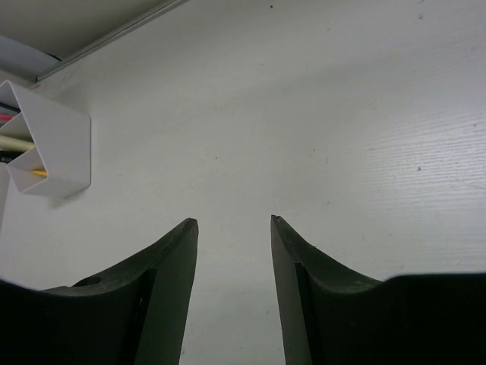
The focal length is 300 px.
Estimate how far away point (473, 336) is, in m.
0.029
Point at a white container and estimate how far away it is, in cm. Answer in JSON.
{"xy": [58, 129], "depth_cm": 48.4}
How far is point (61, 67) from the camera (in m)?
0.670
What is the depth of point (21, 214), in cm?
62.3
